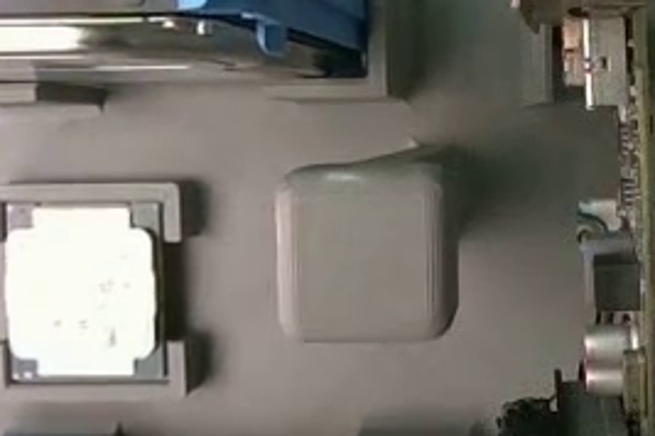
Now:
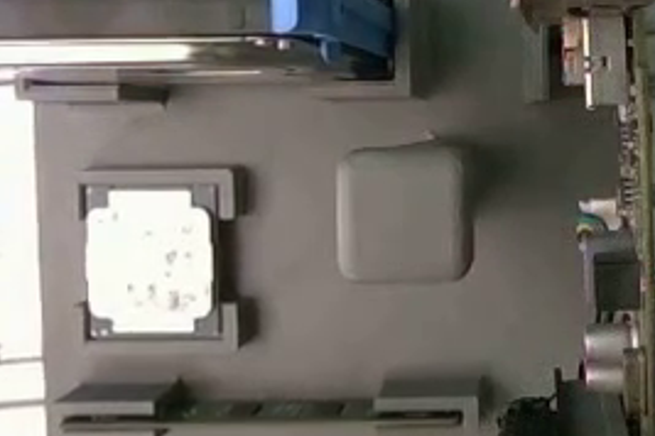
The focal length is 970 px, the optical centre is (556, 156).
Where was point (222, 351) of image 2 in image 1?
[167, 397]
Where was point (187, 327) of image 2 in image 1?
[126, 368]
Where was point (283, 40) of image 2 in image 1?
[202, 21]
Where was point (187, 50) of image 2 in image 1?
[77, 34]
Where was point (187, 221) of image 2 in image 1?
[125, 244]
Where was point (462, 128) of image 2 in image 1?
[449, 133]
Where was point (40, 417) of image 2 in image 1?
out of view
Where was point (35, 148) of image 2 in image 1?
out of view
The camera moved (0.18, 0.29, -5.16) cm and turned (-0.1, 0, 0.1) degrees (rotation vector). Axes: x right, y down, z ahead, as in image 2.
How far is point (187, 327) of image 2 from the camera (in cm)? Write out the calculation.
Same point in image 1: (126, 368)
Lens distortion: small
Without the rotation = (126, 368) rotated by (0.1, 0, -0.1) degrees = (127, 367)
Parallax in x = 127 - 187 = -60 px
Pixels from centre = 127 - 556 = -429 px
Depth = (focal length * move right - pixels from centre * move ahead) / parallax = (970 * 0.18 - (-429) * (-5.16)) / (-60) = (174.6 - 2213.64) / (-60) = -2039.04 / (-60) = 34.0 cm
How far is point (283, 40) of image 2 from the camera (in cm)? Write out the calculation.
Same point in image 1: (202, 21)
Lens distortion: small
Without the rotation = (202, 21) rotated by (0.1, 0, -0.1) degrees = (202, 20)
Parallax in x = 202 - 283 = -81 px
Pixels from centre = 202 - 556 = -354 px
Depth = (focal length * move right - pixels from centre * move ahead) / parallax = (970 * 0.18 - (-354) * (-5.16)) / (-81) = (174.6 - 1826.64) / (-81) = -1652.04 / (-81) = 20.4 cm
